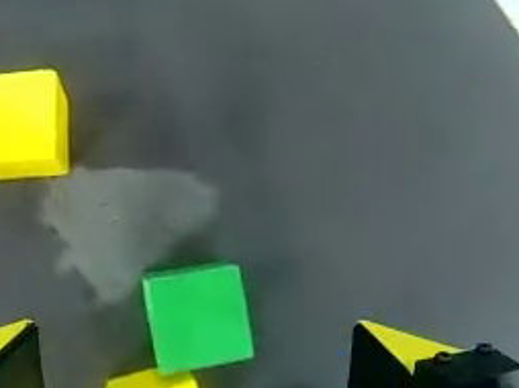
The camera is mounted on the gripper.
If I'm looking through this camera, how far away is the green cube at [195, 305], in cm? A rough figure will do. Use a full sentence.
The depth of the green cube at [195, 305] is 12 cm.

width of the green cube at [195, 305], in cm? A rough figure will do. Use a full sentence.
The real-world width of the green cube at [195, 305] is close to 3 cm.

